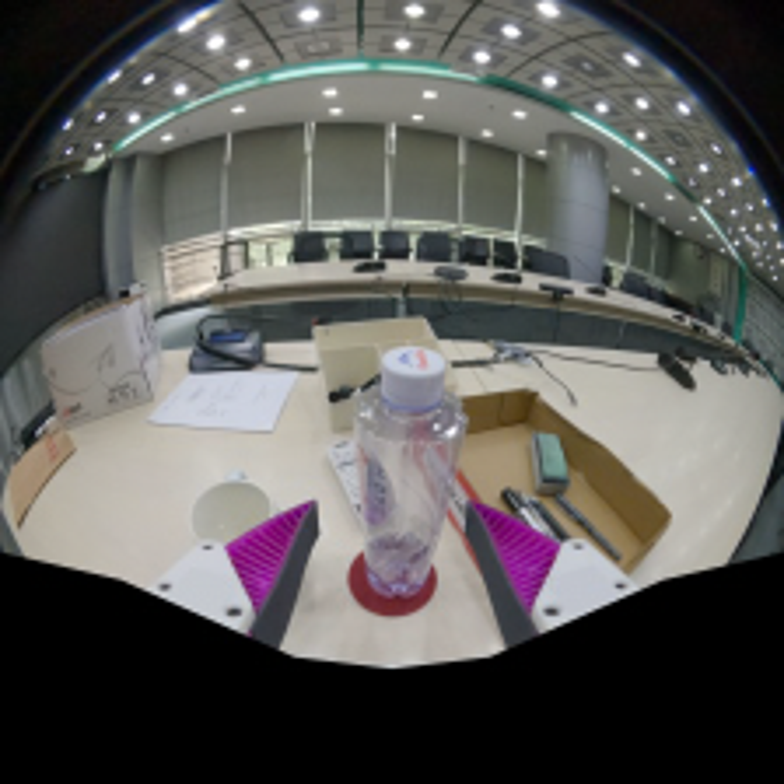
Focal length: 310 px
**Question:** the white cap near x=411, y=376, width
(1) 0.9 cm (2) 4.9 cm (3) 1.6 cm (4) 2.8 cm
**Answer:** (4)

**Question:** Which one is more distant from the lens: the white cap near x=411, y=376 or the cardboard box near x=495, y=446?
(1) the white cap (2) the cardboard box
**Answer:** (2)

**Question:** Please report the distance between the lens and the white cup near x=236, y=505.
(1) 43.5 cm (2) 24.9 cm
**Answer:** (2)

